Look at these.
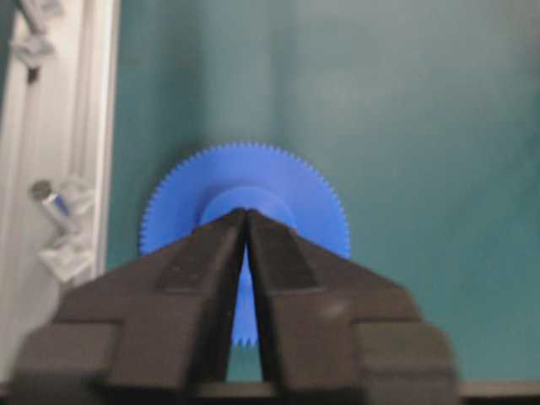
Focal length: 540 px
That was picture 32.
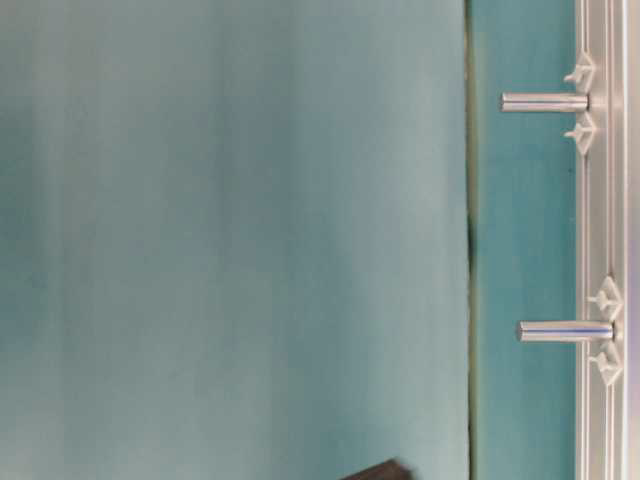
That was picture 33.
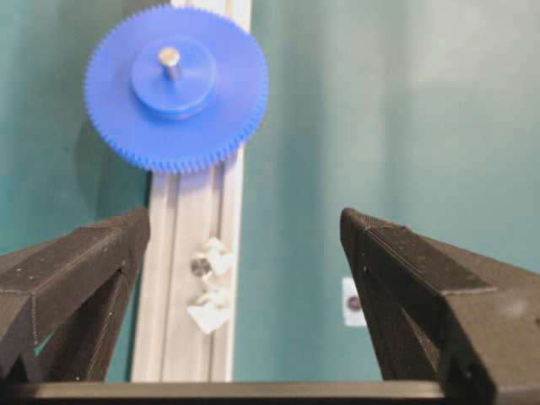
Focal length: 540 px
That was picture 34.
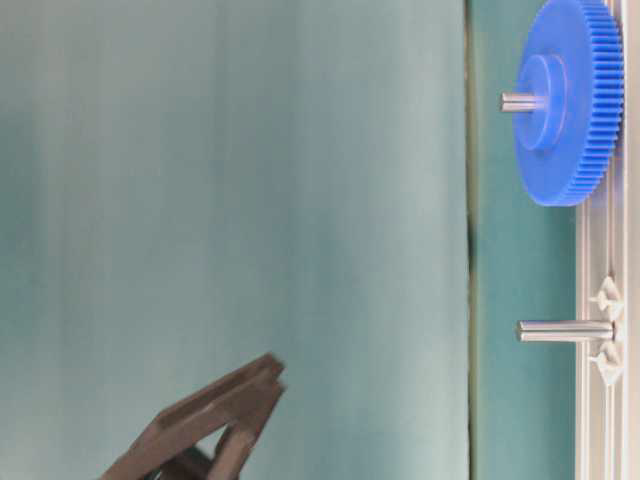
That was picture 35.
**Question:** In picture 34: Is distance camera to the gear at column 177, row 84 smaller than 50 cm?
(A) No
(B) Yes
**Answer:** B

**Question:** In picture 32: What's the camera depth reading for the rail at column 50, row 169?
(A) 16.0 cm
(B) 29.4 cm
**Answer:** B

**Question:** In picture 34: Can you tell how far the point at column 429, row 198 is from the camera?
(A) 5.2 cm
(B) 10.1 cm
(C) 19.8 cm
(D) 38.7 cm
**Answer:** D

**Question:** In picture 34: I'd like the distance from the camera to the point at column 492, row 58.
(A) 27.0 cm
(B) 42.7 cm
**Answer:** B

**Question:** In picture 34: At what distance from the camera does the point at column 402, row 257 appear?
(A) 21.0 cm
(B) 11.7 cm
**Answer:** B

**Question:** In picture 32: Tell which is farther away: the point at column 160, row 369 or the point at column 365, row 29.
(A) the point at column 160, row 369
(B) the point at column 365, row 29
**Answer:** B

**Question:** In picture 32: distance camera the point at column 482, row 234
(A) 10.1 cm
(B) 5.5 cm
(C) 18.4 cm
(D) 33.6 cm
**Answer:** D

